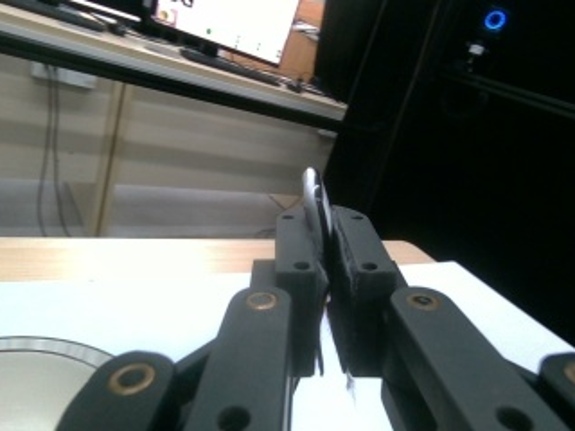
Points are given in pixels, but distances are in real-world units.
* **the spot at pixel (35, 115) distance from the spot at pixel (160, 284):** 1051 mm.
* **deeper object, the spot at pixel (214, 270) vs the spot at pixel (160, 284):** The spot at pixel (214, 270).
* **straight-line distance the spot at pixel (76, 137) to the spot at pixel (166, 277):** 1033 mm.
* **the spot at pixel (166, 277) camera distance:** 412 mm.
* **direct distance the spot at pixel (214, 270)–the spot at pixel (146, 241):** 89 mm.
* **the spot at pixel (146, 241) range from camera:** 462 mm.
* **the spot at pixel (76, 137) distance to camera:** 1231 mm.
* **farther item, the spot at pixel (35, 115) vs the spot at pixel (209, 133):** The spot at pixel (209, 133).
